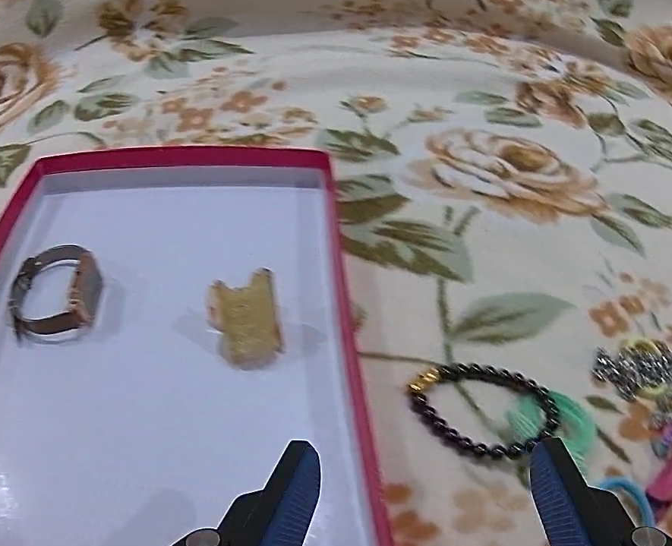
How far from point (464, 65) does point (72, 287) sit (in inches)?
16.83

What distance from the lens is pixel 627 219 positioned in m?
0.320

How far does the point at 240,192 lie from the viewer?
12.05 inches

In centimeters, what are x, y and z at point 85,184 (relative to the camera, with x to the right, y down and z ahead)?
(-17.9, -6.6, 29.4)

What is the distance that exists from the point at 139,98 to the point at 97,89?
5.9 centimetres

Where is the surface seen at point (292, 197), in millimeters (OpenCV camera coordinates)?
(-30, -51, 309)

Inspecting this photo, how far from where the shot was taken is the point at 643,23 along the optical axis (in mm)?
470

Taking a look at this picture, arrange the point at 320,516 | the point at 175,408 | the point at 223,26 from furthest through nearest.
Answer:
1. the point at 223,26
2. the point at 175,408
3. the point at 320,516

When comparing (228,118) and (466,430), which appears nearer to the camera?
(466,430)

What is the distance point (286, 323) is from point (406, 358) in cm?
6.4

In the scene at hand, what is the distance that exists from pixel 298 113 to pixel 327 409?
26.3cm

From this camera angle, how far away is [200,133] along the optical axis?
364 mm

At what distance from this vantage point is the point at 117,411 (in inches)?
7.74

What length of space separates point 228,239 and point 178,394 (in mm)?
104

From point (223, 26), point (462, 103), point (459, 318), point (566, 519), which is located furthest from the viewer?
point (223, 26)

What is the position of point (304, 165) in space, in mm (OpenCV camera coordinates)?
(-23, -73, 311)

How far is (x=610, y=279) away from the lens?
275 millimetres

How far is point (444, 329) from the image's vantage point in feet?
0.803

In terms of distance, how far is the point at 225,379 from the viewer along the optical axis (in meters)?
0.214

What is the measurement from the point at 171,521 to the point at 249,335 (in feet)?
0.302

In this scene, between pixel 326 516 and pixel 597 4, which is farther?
pixel 597 4

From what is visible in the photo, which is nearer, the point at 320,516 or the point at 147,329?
the point at 320,516

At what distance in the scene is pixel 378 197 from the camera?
317 millimetres
